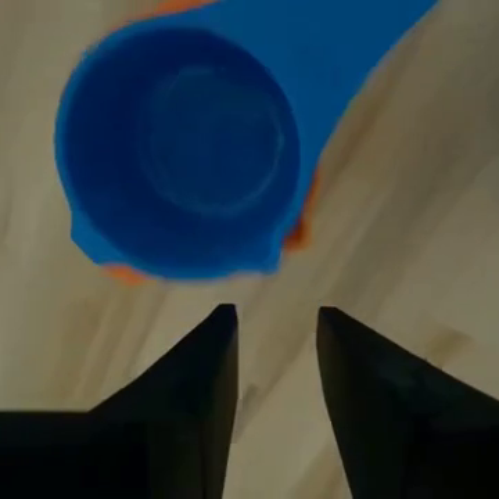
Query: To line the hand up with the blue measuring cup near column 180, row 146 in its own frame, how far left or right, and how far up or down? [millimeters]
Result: It's 34 mm left and 36 mm up.
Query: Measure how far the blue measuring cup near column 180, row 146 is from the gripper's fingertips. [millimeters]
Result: Close to 88 mm.
